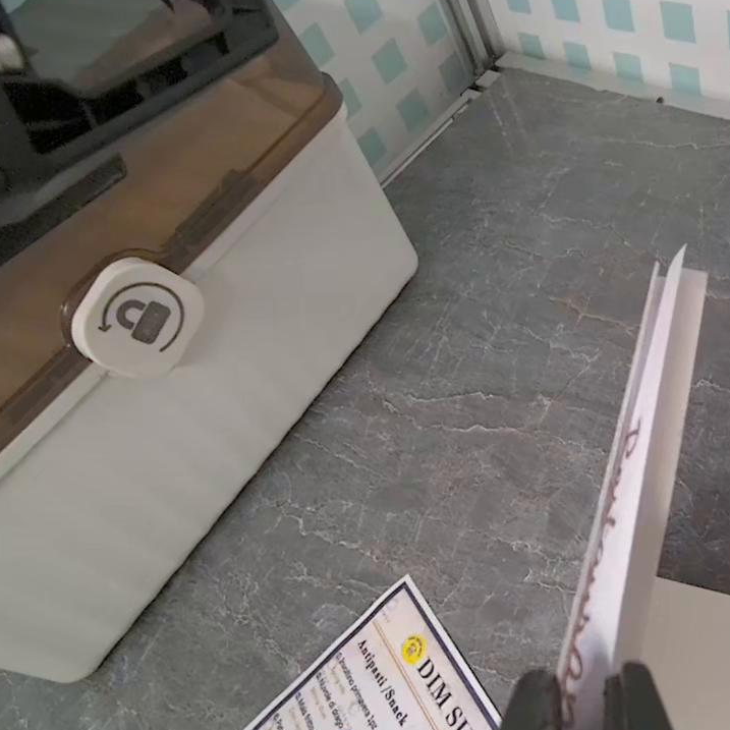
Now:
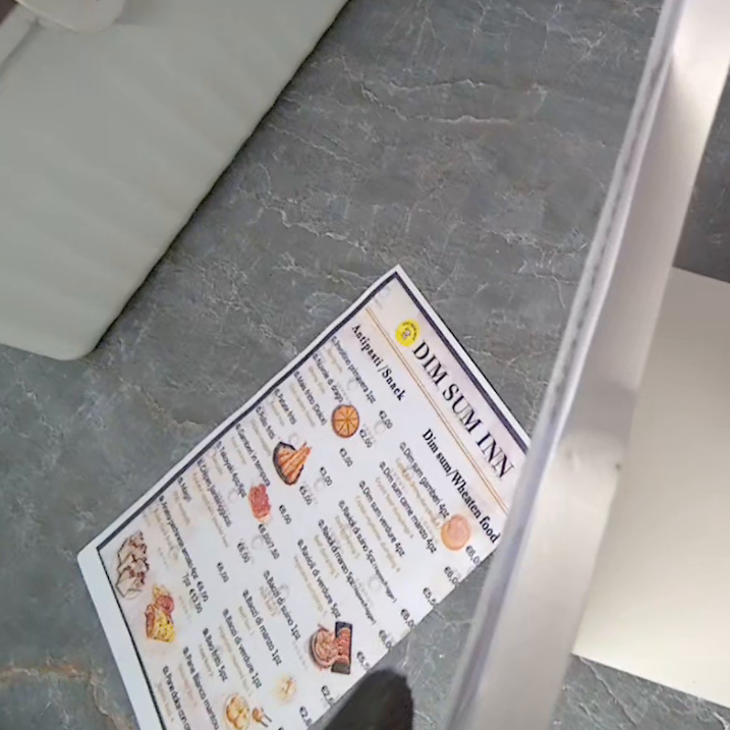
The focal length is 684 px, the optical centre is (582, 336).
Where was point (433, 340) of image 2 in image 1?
[438, 657]
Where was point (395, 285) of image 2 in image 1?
[403, 596]
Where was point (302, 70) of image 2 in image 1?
[330, 385]
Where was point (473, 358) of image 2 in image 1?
[478, 676]
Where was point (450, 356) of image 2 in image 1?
[454, 674]
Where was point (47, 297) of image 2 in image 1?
[59, 620]
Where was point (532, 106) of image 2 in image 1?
[537, 416]
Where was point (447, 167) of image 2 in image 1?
[458, 475]
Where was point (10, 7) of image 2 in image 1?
[86, 364]
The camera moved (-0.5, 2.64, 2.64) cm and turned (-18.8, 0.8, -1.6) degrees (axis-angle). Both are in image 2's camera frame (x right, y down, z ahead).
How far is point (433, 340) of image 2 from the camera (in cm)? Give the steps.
Same point in image 1: (438, 657)
Lens distortion: small, but non-square pixels can throw off triangulation
Depth ≈ 33.3 cm
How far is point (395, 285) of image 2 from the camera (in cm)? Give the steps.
Same point in image 1: (403, 596)
Lens distortion: small, but non-square pixels can throw off triangulation
Depth ≈ 35.0 cm
